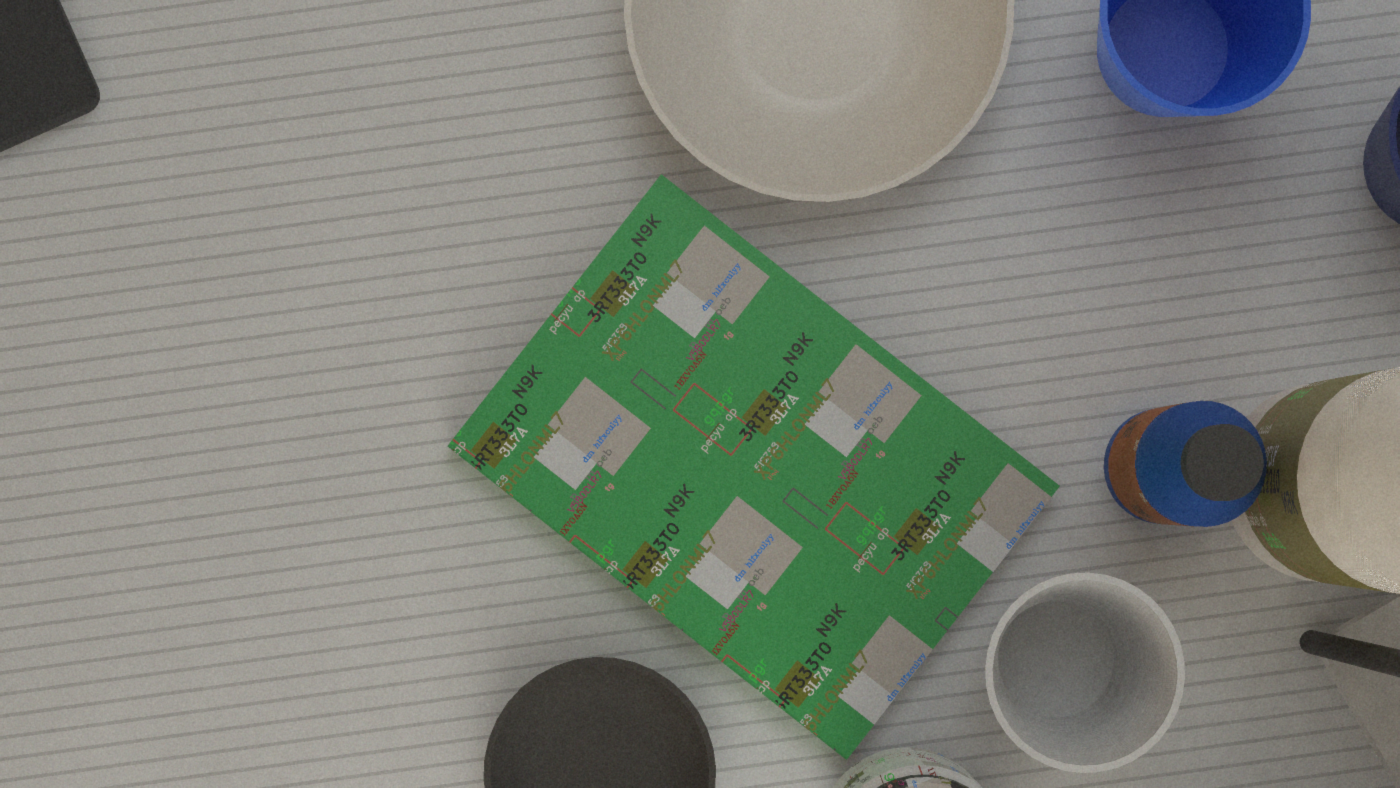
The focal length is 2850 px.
distance from camera to the cup at pixel <1085, 672>: 4 feet
the bottle at pixel <1186, 464> observed depth: 4 feet
camera depth of the spot at pixel <822, 567>: 4 feet
